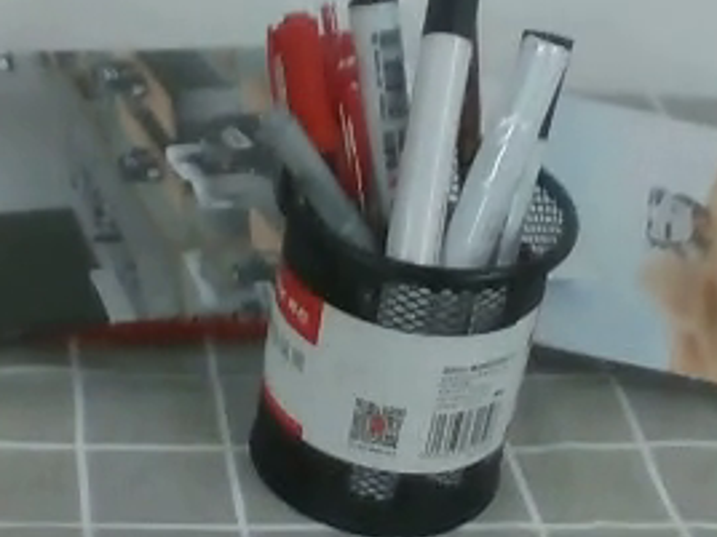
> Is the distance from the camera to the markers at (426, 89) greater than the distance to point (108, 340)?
no
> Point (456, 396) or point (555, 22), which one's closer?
point (456, 396)
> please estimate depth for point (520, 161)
48.4 centimetres
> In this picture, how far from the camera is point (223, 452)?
53.1 centimetres
